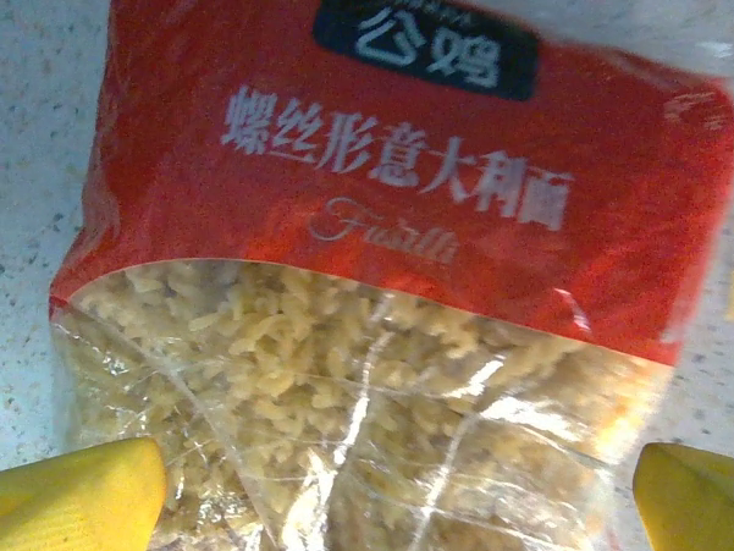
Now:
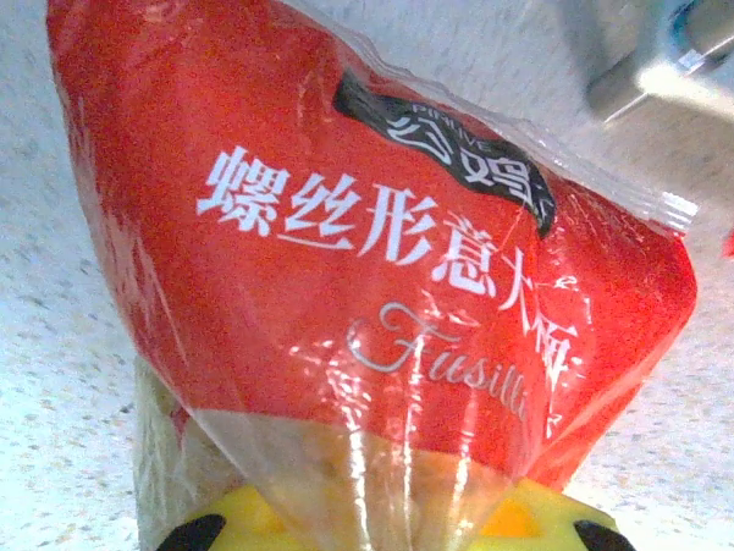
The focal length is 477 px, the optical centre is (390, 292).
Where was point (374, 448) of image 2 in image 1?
moved
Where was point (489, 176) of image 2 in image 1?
moved
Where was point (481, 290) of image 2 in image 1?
moved
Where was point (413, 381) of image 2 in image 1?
moved
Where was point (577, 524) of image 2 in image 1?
on the gripper
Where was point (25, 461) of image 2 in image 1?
out of view
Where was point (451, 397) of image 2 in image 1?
moved
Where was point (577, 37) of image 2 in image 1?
out of view
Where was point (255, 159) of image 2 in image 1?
moved
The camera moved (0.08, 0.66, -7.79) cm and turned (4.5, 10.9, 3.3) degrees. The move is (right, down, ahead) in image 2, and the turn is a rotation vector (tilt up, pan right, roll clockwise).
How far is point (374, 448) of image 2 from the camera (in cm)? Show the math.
Match in image 1: it moved, so can't triangulate
Depth ~ 6.1 cm
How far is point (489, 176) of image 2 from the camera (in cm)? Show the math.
Match in image 1: it moved, so can't triangulate
Depth ~ 8.6 cm
